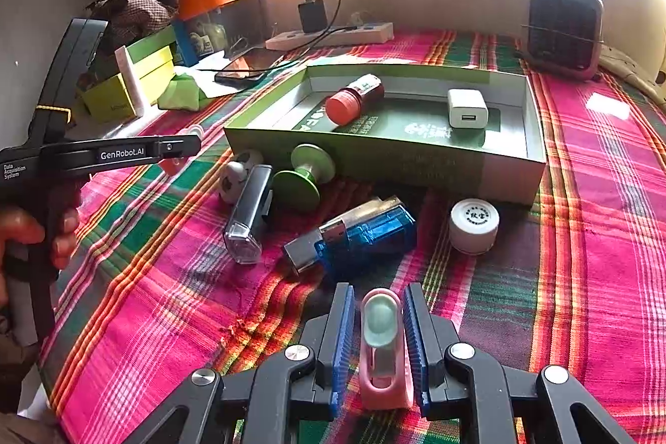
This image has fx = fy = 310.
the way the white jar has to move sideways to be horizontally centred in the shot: left.
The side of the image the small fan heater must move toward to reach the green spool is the left.
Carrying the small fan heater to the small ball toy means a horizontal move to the left in the frame.
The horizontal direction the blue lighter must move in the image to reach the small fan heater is right.
